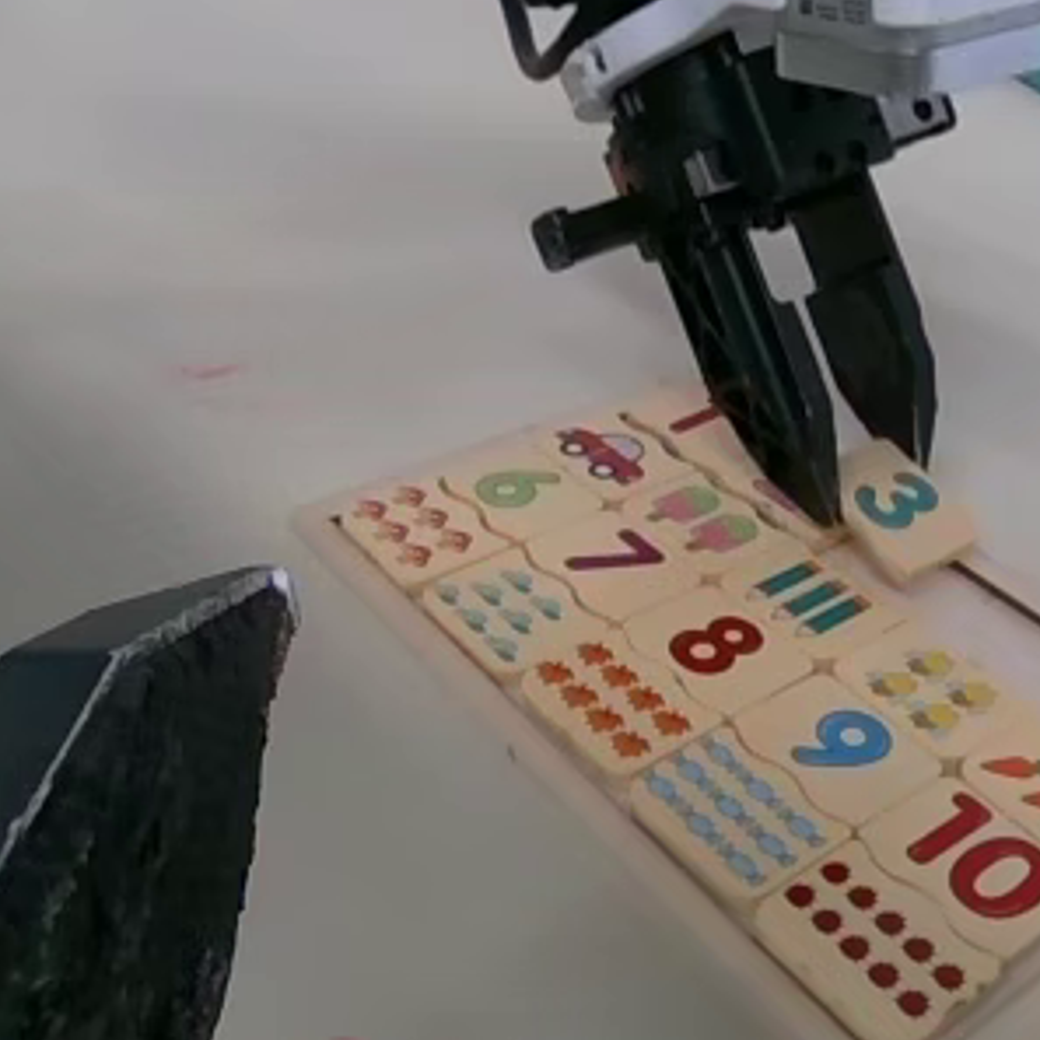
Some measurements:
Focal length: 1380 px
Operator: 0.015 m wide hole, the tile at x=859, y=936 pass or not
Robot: No.
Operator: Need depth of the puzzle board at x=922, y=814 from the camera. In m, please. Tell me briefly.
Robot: The puzzle board at x=922, y=814 sits about 0.260 m away.
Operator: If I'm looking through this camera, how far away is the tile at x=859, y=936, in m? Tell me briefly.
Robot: Approximately 0.235 m.
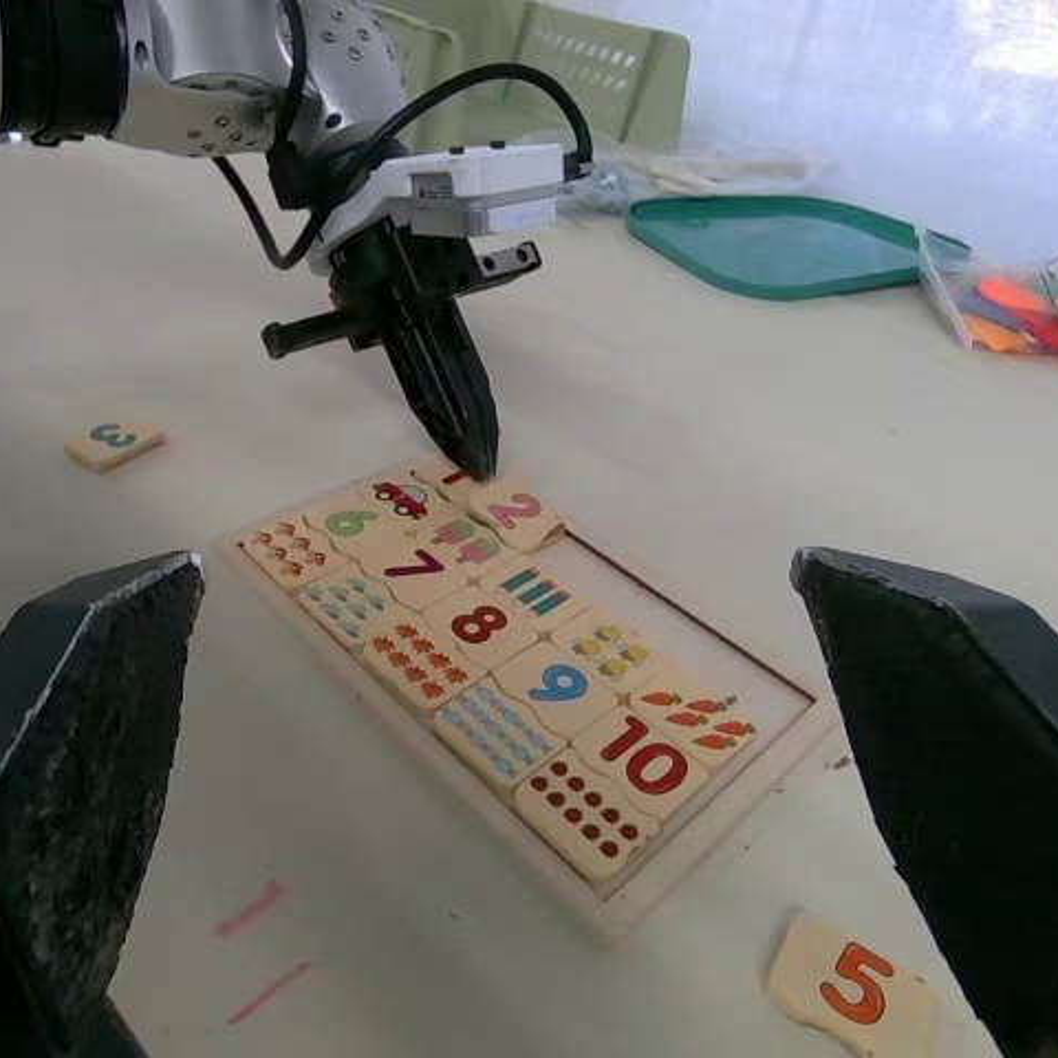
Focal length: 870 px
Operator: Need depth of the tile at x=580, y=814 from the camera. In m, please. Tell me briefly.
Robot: The tile at x=580, y=814 sits about 0.248 m away.
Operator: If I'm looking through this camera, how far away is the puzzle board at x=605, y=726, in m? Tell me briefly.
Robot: Approximately 0.275 m.
